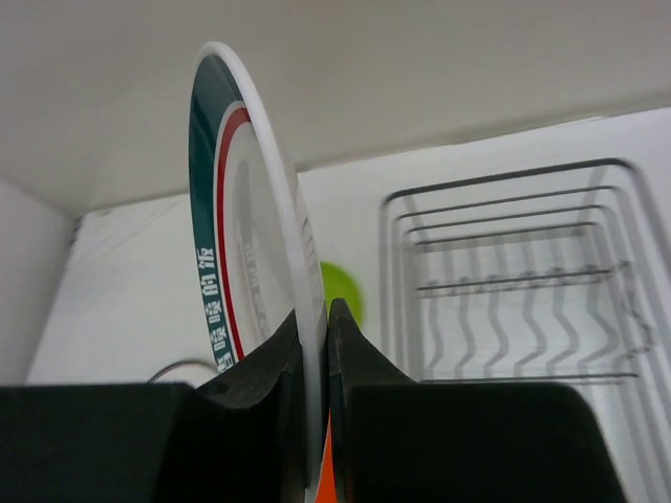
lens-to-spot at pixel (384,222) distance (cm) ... 58.2
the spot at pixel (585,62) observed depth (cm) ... 47.9
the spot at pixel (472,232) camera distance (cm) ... 53.2
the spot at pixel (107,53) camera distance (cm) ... 48.8
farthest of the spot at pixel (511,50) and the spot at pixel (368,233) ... spot at pixel (368,233)
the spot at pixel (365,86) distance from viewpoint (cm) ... 52.1
